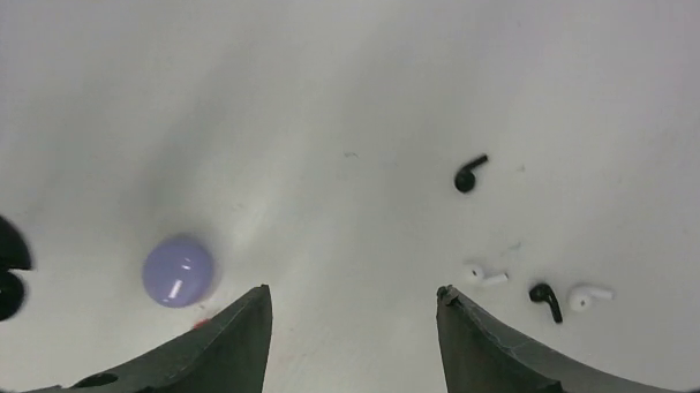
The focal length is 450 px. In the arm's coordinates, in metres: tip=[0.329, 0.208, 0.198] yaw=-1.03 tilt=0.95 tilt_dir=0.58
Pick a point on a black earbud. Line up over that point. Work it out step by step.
Black earbud: at (540, 294)
Where the gripper would land: (368, 283)
Offset right in the picture ≈ 0.122 m
Offset up in the picture ≈ -0.008 m
Picture right, in the arm's axes = (cos(yaw), sin(yaw)) = (cos(-1.03), sin(-1.03)) = (0.515, -0.857)
Picture up, in the arm's axes = (-sin(yaw), cos(yaw)) = (0.857, 0.515)
Move = offset right · picture right + offset up · picture up = 0.122 · (0.515, -0.857) + (-0.008) · (0.857, 0.515) = (0.056, -0.109) m
Target = tip + move = (0.329, 0.208) + (0.056, -0.109) = (0.385, 0.099) m
Length of the move = √(0.056² + (-0.109)²) = 0.123 m
Lined up already (within 0.02 m)? 0.123 ≥ 0.02, so no
